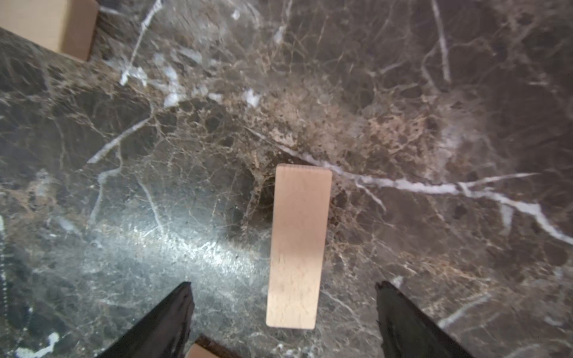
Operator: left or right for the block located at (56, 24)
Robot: Left.
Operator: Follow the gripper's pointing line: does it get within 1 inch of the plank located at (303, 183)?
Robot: No.
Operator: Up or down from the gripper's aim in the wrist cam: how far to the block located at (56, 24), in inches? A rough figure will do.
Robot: 4 inches up.
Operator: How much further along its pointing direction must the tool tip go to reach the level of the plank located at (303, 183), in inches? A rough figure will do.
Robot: 1 inch.
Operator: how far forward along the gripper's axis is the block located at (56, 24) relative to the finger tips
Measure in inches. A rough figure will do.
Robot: 2 inches.
